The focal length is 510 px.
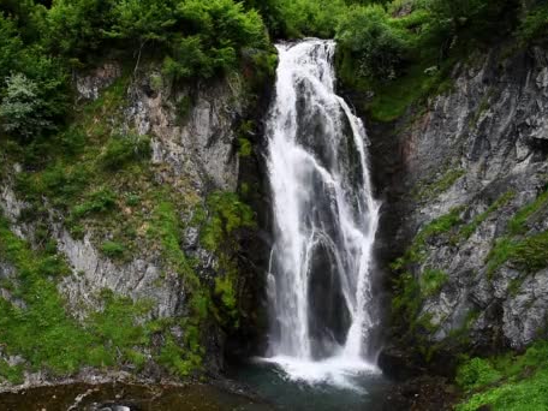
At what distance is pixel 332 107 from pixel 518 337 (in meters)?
11.6

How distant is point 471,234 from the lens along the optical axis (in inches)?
682

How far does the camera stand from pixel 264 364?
1758 cm

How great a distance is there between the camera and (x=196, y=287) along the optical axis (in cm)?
1718

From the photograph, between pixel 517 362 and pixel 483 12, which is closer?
pixel 517 362

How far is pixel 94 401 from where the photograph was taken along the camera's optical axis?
45.3 ft

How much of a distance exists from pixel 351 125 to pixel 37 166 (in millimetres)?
12740

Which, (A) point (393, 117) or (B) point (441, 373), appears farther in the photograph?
(A) point (393, 117)

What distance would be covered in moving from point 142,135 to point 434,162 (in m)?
11.4

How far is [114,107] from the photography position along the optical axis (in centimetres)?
1949

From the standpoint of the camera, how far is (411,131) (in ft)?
69.8

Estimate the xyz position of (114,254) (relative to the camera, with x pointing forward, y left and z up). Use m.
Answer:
(17.07, 5.48, -1.68)

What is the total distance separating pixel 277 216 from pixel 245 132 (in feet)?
12.3

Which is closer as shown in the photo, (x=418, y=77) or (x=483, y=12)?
(x=483, y=12)

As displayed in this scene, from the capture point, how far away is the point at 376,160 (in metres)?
21.5

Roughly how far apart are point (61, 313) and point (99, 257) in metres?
2.17

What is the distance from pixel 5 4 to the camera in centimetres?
1986

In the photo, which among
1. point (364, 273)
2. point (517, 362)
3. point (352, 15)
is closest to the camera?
point (517, 362)

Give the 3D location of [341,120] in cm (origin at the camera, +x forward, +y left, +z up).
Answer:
(2176, -286, 360)

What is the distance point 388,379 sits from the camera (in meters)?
16.5

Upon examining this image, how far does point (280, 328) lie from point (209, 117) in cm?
877

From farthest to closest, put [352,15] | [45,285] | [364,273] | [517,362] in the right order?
1. [352,15]
2. [364,273]
3. [45,285]
4. [517,362]

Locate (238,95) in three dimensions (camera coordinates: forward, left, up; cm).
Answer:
(2120, 150, 462)
